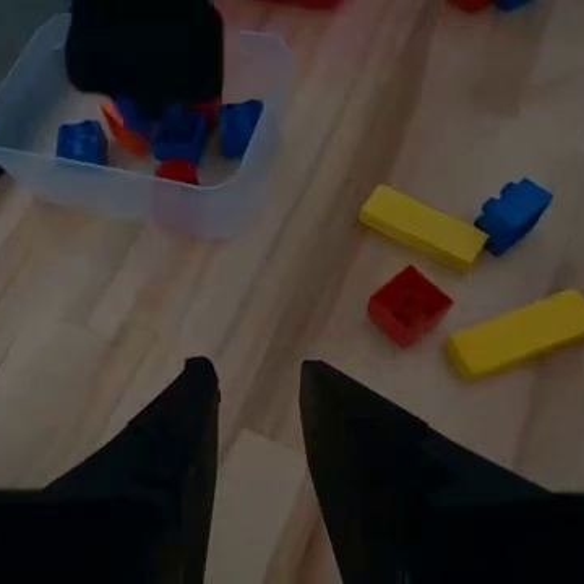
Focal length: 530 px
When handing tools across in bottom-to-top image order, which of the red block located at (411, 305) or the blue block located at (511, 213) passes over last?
the blue block
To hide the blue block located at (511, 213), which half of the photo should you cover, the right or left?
right
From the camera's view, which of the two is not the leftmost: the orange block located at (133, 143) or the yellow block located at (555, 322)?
the yellow block
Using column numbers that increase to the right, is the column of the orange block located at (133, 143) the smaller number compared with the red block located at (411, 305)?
yes
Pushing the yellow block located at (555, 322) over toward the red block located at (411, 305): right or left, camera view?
left
